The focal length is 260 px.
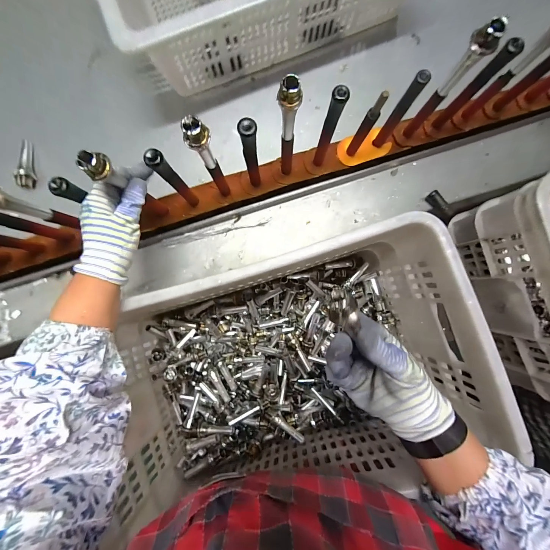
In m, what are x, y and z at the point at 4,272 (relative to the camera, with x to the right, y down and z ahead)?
(-0.439, -0.005, 0.419)

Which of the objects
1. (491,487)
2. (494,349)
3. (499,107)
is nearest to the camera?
(491,487)

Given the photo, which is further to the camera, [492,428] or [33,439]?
[492,428]

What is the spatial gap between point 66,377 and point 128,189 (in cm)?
20.7

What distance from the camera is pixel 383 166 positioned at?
17.52 inches

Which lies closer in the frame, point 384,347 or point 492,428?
point 384,347

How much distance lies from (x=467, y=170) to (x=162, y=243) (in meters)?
0.530

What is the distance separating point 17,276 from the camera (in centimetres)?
43.1

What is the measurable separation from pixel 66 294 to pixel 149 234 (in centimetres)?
16.9

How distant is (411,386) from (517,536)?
14.9cm

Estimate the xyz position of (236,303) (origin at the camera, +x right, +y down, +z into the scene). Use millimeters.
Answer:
(-79, 58, 527)

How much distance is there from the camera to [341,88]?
0.279 m

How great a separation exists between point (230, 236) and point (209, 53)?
28.0 cm

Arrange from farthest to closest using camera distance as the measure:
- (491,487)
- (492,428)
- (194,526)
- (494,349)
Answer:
(492,428) > (494,349) > (491,487) > (194,526)

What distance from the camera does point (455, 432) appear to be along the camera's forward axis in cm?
26.2

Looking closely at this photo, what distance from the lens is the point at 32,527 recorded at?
0.631 ft

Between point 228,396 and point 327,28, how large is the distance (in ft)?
2.266

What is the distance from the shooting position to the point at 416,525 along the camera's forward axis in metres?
0.215

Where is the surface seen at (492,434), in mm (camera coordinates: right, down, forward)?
(288, 211, 342)

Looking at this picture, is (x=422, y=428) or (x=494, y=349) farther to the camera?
(x=494, y=349)

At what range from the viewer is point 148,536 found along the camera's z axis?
22.2 centimetres

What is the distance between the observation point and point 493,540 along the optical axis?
0.238 metres

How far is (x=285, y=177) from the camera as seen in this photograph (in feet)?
1.390
